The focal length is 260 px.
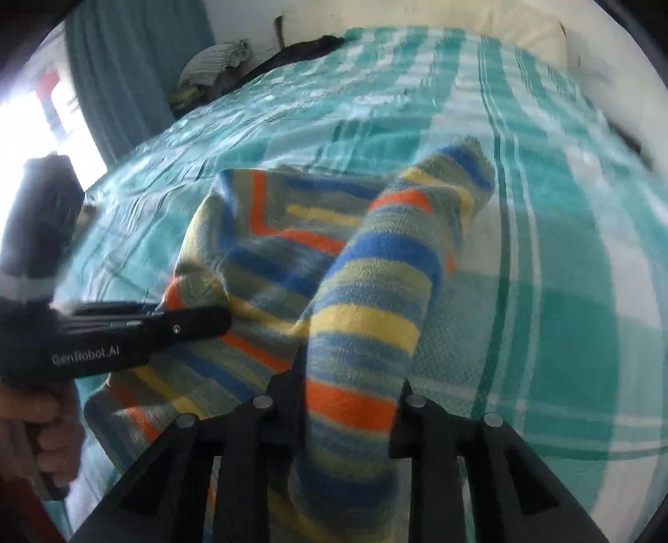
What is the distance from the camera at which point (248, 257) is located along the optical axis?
5.46 inches

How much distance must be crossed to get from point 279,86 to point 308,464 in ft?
3.557

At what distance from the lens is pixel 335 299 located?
86 mm

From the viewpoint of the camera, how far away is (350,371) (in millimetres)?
74

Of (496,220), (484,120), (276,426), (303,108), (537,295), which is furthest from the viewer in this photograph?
(303,108)

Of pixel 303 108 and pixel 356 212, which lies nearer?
pixel 356 212

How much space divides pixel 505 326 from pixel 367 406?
0.258 feet

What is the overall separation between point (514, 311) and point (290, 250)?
0.123 metres

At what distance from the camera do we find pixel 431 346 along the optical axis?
0.105 metres

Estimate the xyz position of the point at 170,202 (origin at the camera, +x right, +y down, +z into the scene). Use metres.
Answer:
(-0.187, -0.094, 0.233)

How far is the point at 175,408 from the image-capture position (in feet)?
0.339

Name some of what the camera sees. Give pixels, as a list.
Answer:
- cream pillow [479, 29]
- bedspread [563, 292]

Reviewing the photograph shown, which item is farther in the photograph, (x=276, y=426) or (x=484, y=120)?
(x=484, y=120)

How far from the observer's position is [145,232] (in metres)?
0.215

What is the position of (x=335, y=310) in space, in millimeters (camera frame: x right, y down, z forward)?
(0, 8, 84)

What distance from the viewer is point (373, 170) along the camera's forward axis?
7.43 inches

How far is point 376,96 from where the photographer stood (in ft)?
1.275

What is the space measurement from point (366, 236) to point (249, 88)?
138.1 centimetres
